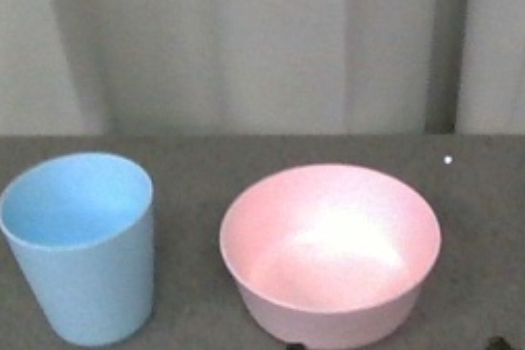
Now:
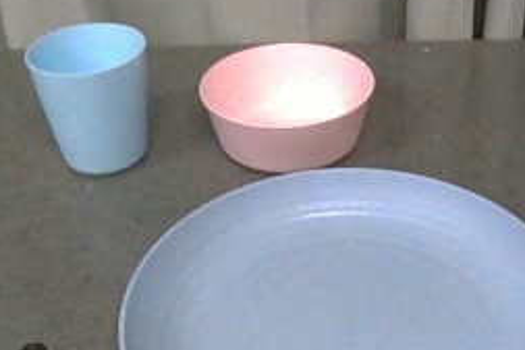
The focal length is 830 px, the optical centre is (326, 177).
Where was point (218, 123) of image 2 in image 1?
[248, 296]
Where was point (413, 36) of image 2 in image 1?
[467, 127]
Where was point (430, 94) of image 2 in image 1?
[497, 219]
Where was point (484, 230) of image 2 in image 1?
out of view
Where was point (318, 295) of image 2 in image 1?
out of view
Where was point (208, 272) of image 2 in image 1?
out of view
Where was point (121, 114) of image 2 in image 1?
[122, 281]
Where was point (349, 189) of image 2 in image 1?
out of view
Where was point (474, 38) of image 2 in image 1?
out of view
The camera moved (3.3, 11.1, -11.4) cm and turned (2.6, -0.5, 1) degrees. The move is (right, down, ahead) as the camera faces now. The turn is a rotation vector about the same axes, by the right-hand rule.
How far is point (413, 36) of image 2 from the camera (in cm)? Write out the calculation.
In image 1: (467, 127)
Lens distortion: small
Corrected for the turn = (467, 127) rotated by (-2.6, 0.5, -1) degrees = (474, 162)
Disparity in y = 162 - 36 = 126 px
Pixels from centre = 162 - 177 = -15 px
Depth = (focal length * move down - pixels from centre * move ahead) / disparity = (830 * 11.1 - (-15) * (-11.4)) / 126 = (9213 - 171) / 126 = 9042 / 126 = 71.8 cm
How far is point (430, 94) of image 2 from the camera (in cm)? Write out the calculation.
In image 1: (497, 219)
Lens distortion: small
Corrected for the turn = (497, 219) rotated by (-2.6, 0.5, -1) degrees = (506, 254)
Disparity in y = 254 - 94 = 160 px
Pixels from centre = 254 - 177 = 77 px
Depth = (focal length * move down - pixels from centre * move ahead) / disparity = (830 * 11.1 - 77 * (-11.4)) / 160 = (9213 - (-877.8)) / 160 = 10090.8 / 160 = 63.1 cm
